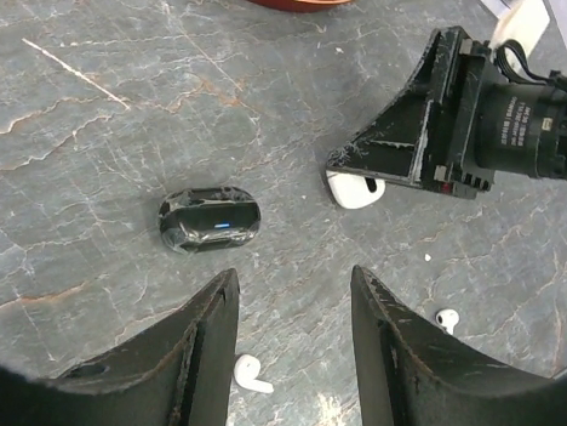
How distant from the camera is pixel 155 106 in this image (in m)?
0.318

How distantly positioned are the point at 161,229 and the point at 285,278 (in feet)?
0.316

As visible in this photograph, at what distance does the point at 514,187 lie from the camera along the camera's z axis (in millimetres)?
530

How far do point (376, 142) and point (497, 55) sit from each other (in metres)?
0.094

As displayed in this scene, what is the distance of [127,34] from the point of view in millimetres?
321

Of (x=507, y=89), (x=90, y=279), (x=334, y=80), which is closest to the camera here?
(x=90, y=279)

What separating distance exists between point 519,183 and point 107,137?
1.478 ft

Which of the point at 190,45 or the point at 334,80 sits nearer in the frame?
the point at 190,45

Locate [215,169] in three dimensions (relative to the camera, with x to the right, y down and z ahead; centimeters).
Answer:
(-4.7, -3.0, 32.8)

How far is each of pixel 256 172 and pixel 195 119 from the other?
0.056 m

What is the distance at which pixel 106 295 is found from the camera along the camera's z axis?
0.269m

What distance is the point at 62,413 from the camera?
0.045 m

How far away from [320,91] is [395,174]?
4.95 inches

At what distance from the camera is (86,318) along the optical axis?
0.852 feet

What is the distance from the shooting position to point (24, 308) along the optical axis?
0.246m

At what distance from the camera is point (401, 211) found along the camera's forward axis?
41.7 centimetres

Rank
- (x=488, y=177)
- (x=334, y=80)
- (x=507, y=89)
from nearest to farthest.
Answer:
(x=507, y=89)
(x=488, y=177)
(x=334, y=80)

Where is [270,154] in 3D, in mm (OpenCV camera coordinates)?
(-9, -43, 357)

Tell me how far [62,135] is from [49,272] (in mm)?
80

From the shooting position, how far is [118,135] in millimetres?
298

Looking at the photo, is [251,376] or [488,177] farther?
[488,177]

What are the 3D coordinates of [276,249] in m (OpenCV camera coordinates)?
(-0.005, 0.026, 0.337)

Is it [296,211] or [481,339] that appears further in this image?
[481,339]
